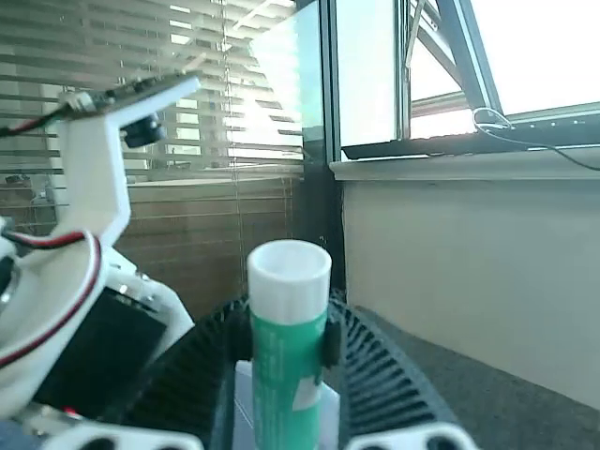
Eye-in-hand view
The photo places the spot at pixel (395,111) at a depth of 0.799 m.
Between the spot at pixel (212,114) and the spot at pixel (198,378), the distance is 0.664 m.
From where the picture was taken, the spot at pixel (198,378) is about 0.093 m away.
Looking through the camera, the spot at pixel (393,182) is about 0.693 m away.
The depth at the spot at pixel (312,93) is 0.775 m.
The distance between the lens and the spot at pixel (406,284) is 0.720 m.
